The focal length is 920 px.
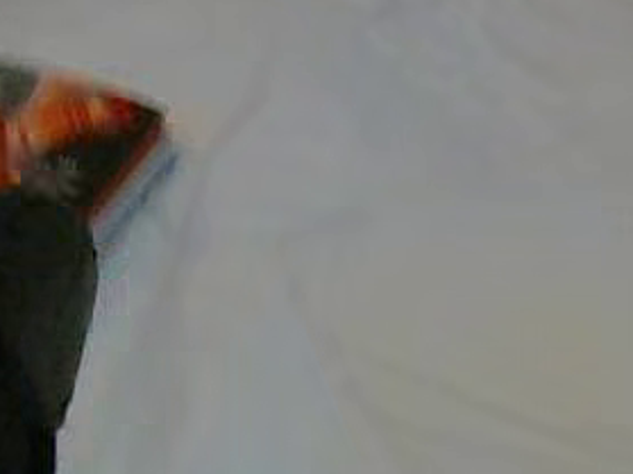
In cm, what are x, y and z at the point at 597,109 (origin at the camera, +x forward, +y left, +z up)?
(33.5, -10.2, 4.7)

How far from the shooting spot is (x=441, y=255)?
0.961ft

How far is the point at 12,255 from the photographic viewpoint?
3.39 inches

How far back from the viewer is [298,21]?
0.381 meters

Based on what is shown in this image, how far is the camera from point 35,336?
0.275 ft

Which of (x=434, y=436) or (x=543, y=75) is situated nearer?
(x=434, y=436)

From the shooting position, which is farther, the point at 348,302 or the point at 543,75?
the point at 543,75

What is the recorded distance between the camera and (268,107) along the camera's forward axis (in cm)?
34.4

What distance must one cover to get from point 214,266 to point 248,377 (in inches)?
1.70

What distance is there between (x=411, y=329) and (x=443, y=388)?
0.070ft

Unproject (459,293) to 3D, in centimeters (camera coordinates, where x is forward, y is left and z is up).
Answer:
(28.3, -4.3, -1.7)

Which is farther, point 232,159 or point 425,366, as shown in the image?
point 232,159

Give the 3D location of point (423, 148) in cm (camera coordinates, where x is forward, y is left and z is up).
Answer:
(32.6, -3.7, 3.1)

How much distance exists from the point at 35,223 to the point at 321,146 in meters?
0.240

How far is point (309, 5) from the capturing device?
38.8cm

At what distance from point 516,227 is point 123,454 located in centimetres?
13.9

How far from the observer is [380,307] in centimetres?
28.1

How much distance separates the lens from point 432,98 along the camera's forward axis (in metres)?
0.343

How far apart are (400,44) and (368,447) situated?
0.583 feet

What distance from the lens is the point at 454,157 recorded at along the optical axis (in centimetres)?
32.2

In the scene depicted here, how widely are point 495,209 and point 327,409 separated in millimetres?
91
